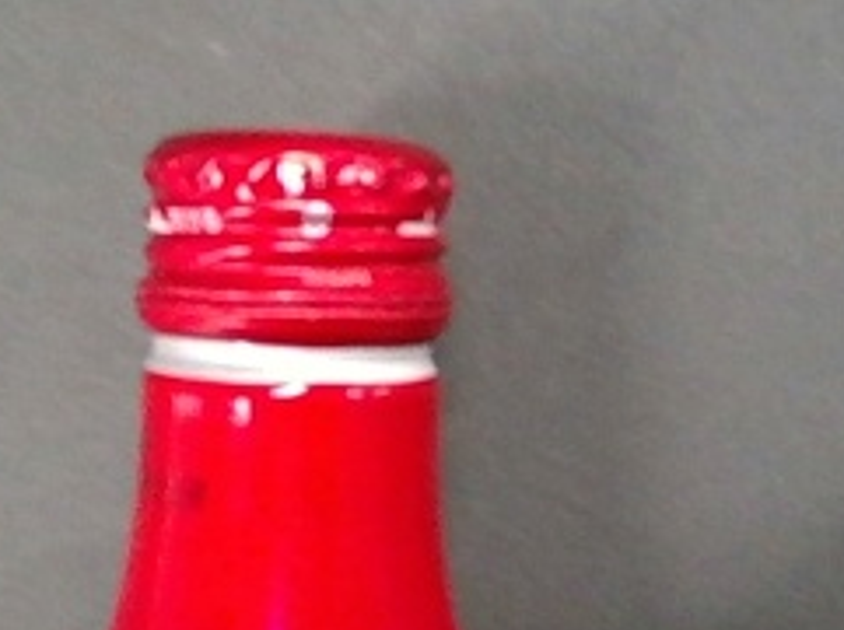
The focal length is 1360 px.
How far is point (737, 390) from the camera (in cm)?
14.8
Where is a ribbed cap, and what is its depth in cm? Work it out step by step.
Pixel: (292, 232)
Edge pixels: (148, 232), (442, 244)
Size in the image = √((442 - 148)² + (244 - 232)²) = 294 px
True size ≈ 2.4 cm
Depth = focal length × true size / size in the image = 1360 × 2.4 / 294 = 11.1 cm
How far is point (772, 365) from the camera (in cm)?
14.8
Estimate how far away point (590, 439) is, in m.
0.15
